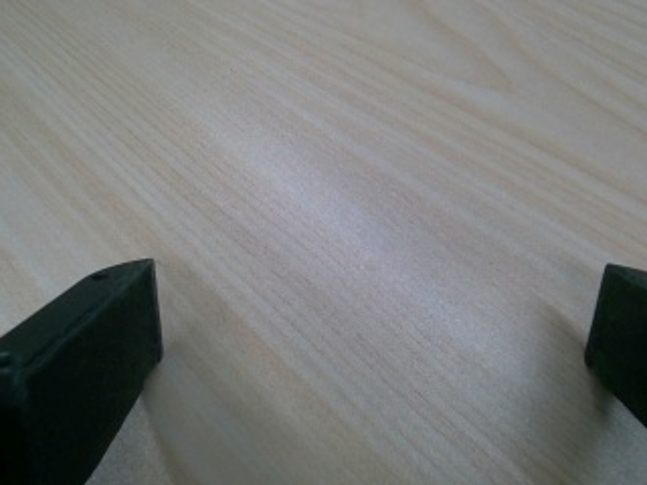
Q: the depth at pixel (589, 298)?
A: Close to 10.3cm.
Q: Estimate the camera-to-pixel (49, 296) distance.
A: 10.6cm from the camera.
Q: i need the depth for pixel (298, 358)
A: About 9.8cm from the camera.
